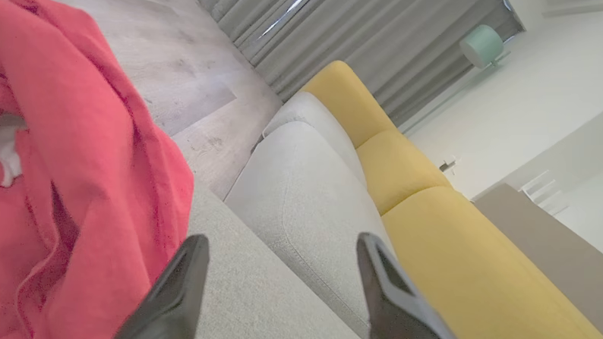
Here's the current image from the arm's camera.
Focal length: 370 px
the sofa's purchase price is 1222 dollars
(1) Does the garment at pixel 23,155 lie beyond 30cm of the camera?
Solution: No.
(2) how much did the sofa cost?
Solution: 1222 dollars
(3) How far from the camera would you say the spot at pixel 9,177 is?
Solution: 17cm.
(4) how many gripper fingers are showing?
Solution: two
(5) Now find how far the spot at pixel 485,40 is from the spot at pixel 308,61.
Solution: 145cm.
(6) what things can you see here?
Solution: sofa, red cloth, curtains, wood floor, wall lamp, gripper fingers
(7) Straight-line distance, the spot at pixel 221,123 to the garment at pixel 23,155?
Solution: 166cm.
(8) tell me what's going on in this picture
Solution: a tilted view from a gripper over a grey and yellow sofa with a red cloth on it, with grey curtains and a wooden floor behind.
